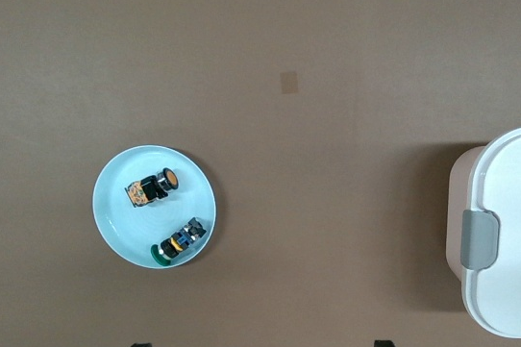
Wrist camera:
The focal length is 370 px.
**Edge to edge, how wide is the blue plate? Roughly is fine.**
Roughly 19 cm.

